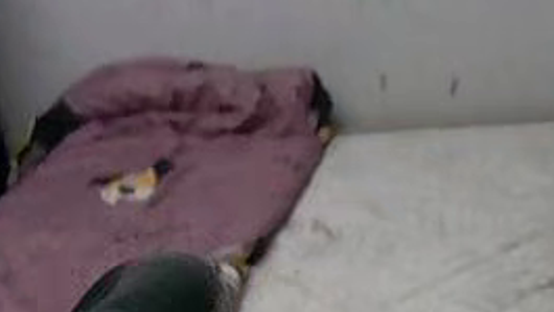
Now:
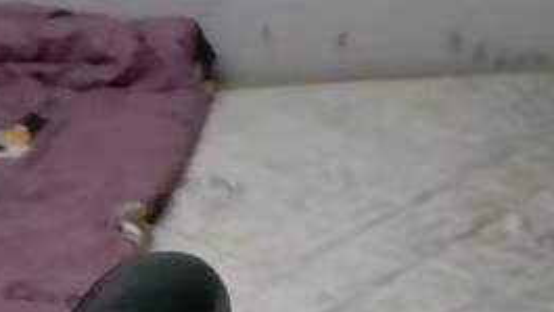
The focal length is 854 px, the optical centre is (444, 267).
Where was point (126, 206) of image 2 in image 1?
[228, 248]
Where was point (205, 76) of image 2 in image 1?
[321, 123]
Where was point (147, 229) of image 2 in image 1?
[244, 271]
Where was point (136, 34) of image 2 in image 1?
[259, 84]
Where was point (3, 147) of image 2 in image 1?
[132, 190]
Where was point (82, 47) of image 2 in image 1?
[211, 96]
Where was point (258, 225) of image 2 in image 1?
[348, 269]
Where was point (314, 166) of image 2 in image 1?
[411, 212]
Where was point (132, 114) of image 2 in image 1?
[250, 159]
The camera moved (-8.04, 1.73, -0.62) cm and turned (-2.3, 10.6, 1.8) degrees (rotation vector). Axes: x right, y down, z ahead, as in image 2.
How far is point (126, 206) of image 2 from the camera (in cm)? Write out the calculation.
Same point in image 1: (228, 248)
Lens distortion: small
Corrected for the turn = (228, 248) rotated by (2.3, -10.6, -1.8) degrees = (48, 221)
Disparity in x = 48 - 126 = -78 px
Pixels from centre = 48 - 444 = -396 px
Depth = (focal length * move right - pixels from centre * move ahead) / disparity = (854 * (-8.04) - (-396) * (-0.62)) / (-78) = (-6866.16 - 245.52) / (-78) = -7111.68 / (-78) = 91.2 cm
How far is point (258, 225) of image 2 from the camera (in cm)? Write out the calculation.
Same point in image 1: (348, 269)
Lens distortion: small
Corrected for the turn = (348, 269) rotated by (2.3, -10.6, -1.8) degrees = (182, 240)
Disparity in x = 182 - 258 = -76 px
Pixels from centre = 182 - 444 = -262 px
Depth = (focal length * move right - pixels from centre * move ahead) / disparity = (854 * (-8.04) - (-262) * (-0.62)) / (-76) = (-6866.16 - 162.44) / (-76) = -7028.6 / (-76) = 92.5 cm
